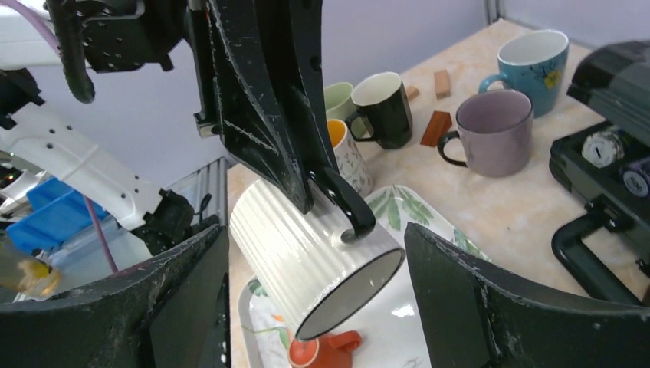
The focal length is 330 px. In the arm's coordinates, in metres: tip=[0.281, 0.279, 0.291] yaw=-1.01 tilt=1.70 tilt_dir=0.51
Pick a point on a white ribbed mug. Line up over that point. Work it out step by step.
White ribbed mug: pixel (323, 275)
Going straight down, the gripper lands at: (345, 276)
Error right in the picture: about -0.012 m
Error up in the picture: about 0.003 m
Picture right, in the arm's axes = (cos(yaw), sin(yaw)) = (cos(-1.01), sin(-1.01)) = (0.532, -0.847)
Picture up, in the arm's axes = (-sin(yaw), cos(yaw)) = (0.847, 0.532)
Move = error right * picture right + error up * picture up = -0.012 * (0.532, -0.847) + 0.003 * (0.847, 0.532) = (-0.004, 0.012) m
New position = tip + move = (0.281, 0.279) + (-0.004, 0.012) = (0.277, 0.291) m
Length of the move = sqrt((-0.004)^2 + 0.012^2) = 0.013 m
Already lined up (within 0.02 m)? 0.013 < 0.02, so yes
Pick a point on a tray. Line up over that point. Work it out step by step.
Tray: pixel (386, 320)
Going straight down, the gripper lands at: (345, 276)
Error right in the picture: about -0.026 m, after correcting for the viewing angle (in raw pixels, the point is right of the landing spot)
Error up in the picture: about 0.083 m, after correcting for the viewing angle (in raw pixels, the point is below the landing spot)
Picture right, in the arm's axes = (cos(yaw), sin(yaw)) = (cos(-1.01), sin(-1.01)) = (0.532, -0.847)
Picture up, in the arm's axes = (-sin(yaw), cos(yaw)) = (0.847, 0.532)
Move = error right * picture right + error up * picture up = -0.026 * (0.532, -0.847) + 0.083 * (0.847, 0.532) = (0.056, 0.066) m
New position = tip + move = (0.281, 0.279) + (0.056, 0.066) = (0.337, 0.345) m
Length of the move = sqrt(0.056^2 + 0.066^2) = 0.087 m
Already lined up (within 0.02 m)? 0.087 >= 0.02, so no
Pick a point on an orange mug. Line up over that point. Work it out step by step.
Orange mug: pixel (326, 352)
Going straight down, the gripper lands at: (345, 276)
Error right in the picture: about -0.085 m
Error up in the picture: about 0.040 m, after correcting for the viewing angle (in raw pixels, the point is below the landing spot)
Picture right, in the arm's axes = (cos(yaw), sin(yaw)) = (cos(-1.01), sin(-1.01)) = (0.532, -0.847)
Picture up, in the arm's axes = (-sin(yaw), cos(yaw)) = (0.847, 0.532)
Move = error right * picture right + error up * picture up = -0.085 * (0.532, -0.847) + 0.040 * (0.847, 0.532) = (-0.011, 0.093) m
New position = tip + move = (0.281, 0.279) + (-0.011, 0.093) = (0.270, 0.372) m
Length of the move = sqrt((-0.011)^2 + 0.093^2) = 0.094 m
Already lined up (within 0.02 m)? 0.094 >= 0.02, so no
